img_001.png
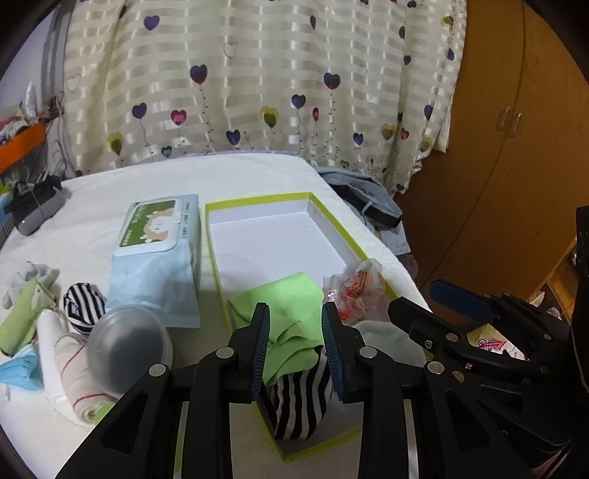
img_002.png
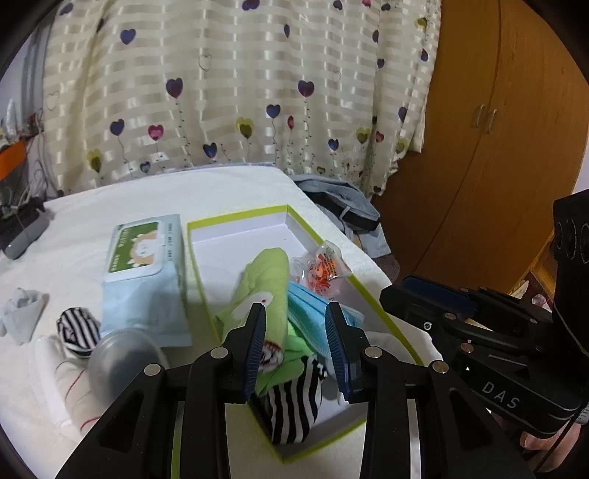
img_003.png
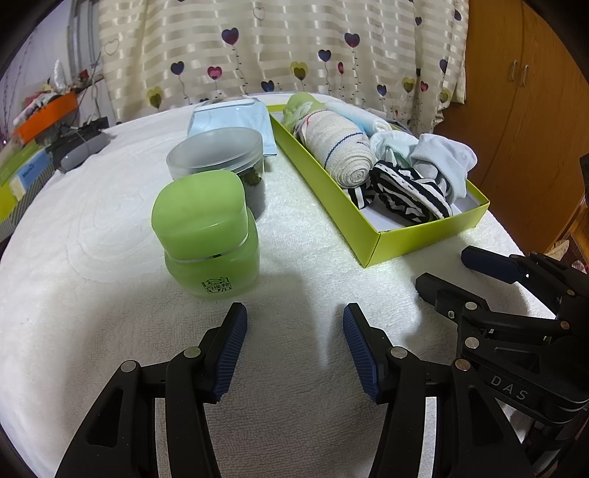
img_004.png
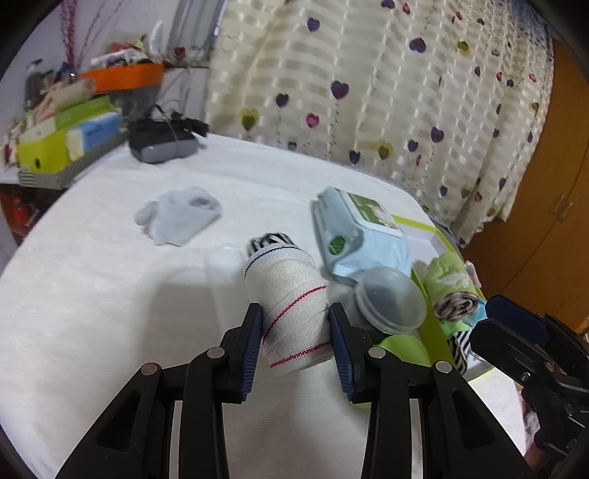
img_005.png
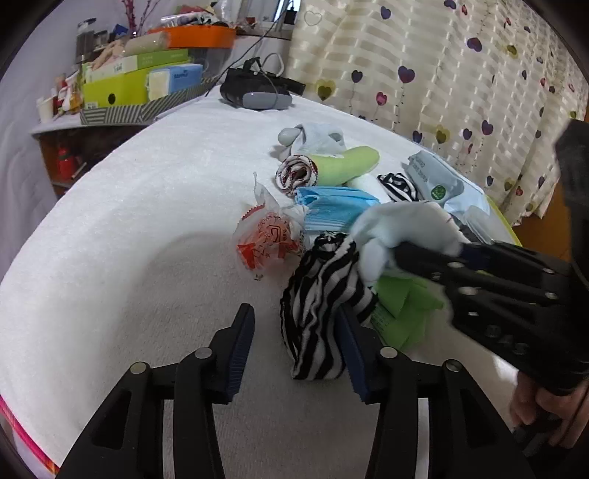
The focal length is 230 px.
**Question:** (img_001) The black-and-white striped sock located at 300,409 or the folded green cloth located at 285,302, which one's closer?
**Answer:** the black-and-white striped sock

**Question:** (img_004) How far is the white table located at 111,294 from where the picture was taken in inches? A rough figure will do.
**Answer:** 6 inches

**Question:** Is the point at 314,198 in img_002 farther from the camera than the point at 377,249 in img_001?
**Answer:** yes

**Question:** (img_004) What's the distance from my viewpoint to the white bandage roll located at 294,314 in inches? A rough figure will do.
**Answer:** 4 inches

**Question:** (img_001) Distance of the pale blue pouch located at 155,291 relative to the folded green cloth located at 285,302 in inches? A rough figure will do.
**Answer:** 5 inches

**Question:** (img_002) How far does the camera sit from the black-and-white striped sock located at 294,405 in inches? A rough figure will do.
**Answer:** 6 inches

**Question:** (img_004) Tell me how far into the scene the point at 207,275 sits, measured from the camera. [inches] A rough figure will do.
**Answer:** 8 inches

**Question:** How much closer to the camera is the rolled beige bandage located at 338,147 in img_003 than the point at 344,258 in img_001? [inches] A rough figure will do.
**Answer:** 5 inches

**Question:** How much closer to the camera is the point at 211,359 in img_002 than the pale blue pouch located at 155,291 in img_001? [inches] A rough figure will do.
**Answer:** 3 inches

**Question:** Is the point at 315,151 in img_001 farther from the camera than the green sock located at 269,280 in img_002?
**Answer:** yes

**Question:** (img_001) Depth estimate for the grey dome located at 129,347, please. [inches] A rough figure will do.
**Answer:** 4 inches

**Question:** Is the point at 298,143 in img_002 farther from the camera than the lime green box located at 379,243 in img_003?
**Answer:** yes

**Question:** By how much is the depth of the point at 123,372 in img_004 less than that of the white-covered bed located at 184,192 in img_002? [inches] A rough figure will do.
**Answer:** 10 inches

